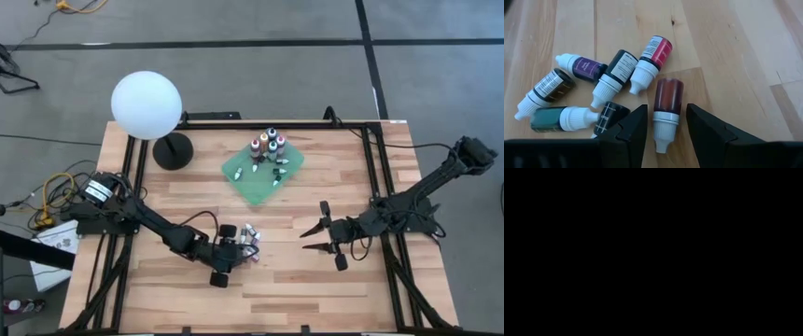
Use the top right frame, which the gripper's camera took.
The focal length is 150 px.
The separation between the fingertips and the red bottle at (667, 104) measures 1.3 centimetres.
